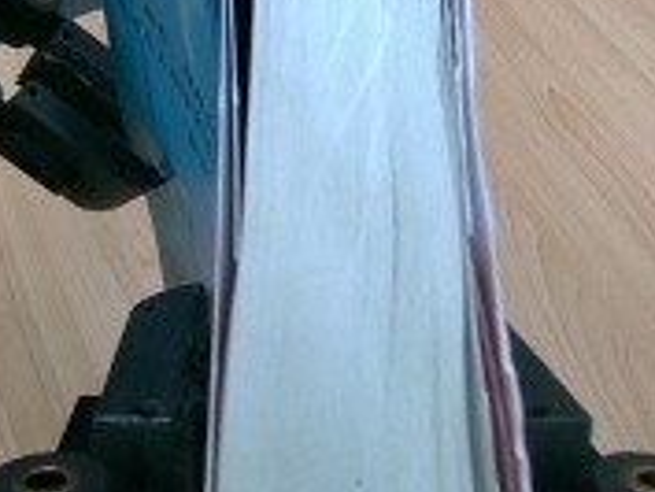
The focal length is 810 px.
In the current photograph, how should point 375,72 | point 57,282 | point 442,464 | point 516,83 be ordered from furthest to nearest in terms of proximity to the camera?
point 516,83 → point 57,282 → point 375,72 → point 442,464

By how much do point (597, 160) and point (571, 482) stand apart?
34.2cm

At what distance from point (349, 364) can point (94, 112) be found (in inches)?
5.51

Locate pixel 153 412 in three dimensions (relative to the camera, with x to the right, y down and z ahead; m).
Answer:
(-0.017, 0.016, 0.076)

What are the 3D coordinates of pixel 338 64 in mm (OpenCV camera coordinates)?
(1, -20, 92)

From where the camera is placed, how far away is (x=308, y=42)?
0.308 feet

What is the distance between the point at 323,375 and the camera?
2.90 inches

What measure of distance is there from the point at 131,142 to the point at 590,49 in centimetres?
30.9

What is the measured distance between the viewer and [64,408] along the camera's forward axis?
0.32m

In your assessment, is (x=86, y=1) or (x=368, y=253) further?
(x=86, y=1)

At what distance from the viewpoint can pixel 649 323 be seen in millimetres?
352

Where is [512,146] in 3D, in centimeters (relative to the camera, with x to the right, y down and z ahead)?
(8.7, -4.7, 40.0)

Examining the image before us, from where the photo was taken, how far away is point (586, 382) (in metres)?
0.34

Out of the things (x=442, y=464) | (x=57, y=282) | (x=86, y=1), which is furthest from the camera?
(x=86, y=1)

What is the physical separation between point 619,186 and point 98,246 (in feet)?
0.79

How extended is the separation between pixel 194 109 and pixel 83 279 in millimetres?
210

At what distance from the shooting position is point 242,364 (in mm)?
74

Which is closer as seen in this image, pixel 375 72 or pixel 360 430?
pixel 360 430

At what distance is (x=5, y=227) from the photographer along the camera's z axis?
0.36 metres

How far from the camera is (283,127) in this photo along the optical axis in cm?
8.9

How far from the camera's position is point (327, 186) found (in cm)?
8.5

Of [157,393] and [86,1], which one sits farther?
[86,1]

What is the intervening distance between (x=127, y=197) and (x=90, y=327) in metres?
0.16
